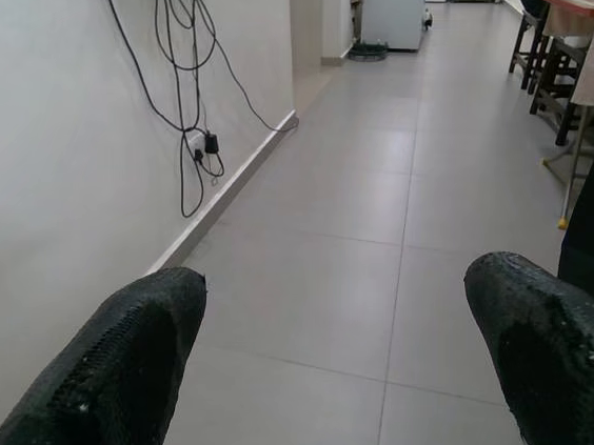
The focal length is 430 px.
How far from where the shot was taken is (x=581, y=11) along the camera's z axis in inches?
41.05

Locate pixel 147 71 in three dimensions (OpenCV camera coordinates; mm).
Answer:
(-354, -358, 1027)

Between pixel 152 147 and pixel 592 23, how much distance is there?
3.638 ft

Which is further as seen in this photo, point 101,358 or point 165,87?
point 165,87

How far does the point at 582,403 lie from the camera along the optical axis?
0.062m

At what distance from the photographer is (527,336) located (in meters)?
0.075

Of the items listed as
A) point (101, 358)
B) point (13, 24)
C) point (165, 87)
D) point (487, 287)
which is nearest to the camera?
point (101, 358)

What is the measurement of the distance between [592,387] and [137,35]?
1094 mm

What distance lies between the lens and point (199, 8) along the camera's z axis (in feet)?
3.946

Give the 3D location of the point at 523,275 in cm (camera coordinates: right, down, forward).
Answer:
(4.4, 1.0, 8.3)

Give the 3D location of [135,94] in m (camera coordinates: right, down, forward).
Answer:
(-0.372, -0.294, 0.995)

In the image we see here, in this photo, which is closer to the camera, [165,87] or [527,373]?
[527,373]

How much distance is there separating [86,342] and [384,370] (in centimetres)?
97.5

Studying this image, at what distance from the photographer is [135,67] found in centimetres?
98.3

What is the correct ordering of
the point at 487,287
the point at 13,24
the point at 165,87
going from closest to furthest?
the point at 487,287
the point at 13,24
the point at 165,87

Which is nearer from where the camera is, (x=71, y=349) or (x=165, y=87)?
(x=71, y=349)

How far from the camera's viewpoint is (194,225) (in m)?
1.322

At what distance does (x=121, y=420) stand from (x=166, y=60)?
116.1cm

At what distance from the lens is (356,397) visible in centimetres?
91.1

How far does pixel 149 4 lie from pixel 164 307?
1.099 m

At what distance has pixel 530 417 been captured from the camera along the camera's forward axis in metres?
0.074

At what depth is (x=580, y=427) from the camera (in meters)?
0.062
